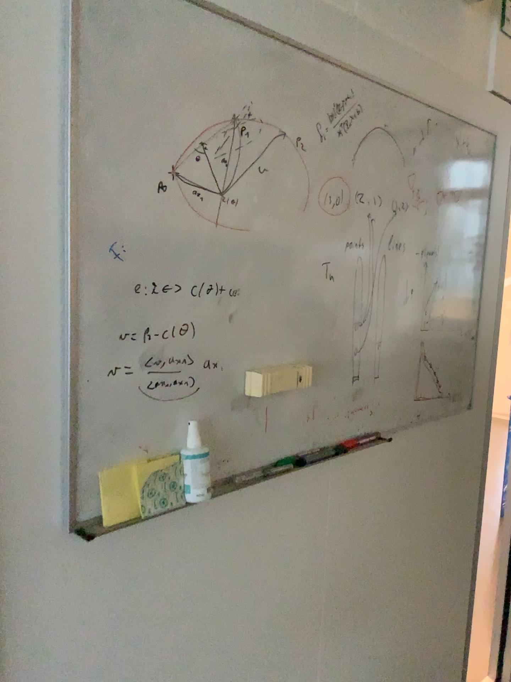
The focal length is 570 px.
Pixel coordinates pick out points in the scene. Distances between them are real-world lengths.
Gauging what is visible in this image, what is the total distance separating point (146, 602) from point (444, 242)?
1.05 metres

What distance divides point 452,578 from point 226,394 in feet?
3.79

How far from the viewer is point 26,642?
0.76 meters

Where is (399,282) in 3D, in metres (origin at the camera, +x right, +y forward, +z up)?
(0.33, 1.28, 0.12)

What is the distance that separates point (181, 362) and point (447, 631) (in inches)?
54.3

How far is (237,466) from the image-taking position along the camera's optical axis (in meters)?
0.99

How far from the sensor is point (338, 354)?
45.3 inches

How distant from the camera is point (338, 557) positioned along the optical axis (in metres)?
1.26

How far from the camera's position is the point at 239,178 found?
0.92m

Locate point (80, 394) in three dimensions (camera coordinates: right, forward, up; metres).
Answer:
(-0.23, 0.76, -0.08)

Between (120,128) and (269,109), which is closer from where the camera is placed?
(120,128)

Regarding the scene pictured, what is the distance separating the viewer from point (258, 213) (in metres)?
0.95

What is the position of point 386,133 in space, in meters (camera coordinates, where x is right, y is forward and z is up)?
(0.27, 1.18, 0.42)

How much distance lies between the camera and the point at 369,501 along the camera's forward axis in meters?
1.33

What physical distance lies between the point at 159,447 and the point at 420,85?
3.22 feet

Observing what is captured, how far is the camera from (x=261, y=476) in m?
1.00

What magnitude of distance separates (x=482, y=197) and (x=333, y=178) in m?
0.60

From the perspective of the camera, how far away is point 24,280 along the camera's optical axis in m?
0.70

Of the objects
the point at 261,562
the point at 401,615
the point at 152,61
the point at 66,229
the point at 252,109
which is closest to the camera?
the point at 66,229

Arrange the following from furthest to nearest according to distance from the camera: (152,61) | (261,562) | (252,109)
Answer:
(261,562), (252,109), (152,61)

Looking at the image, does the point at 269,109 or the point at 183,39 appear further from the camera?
the point at 269,109

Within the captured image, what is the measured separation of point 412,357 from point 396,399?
4.4 inches
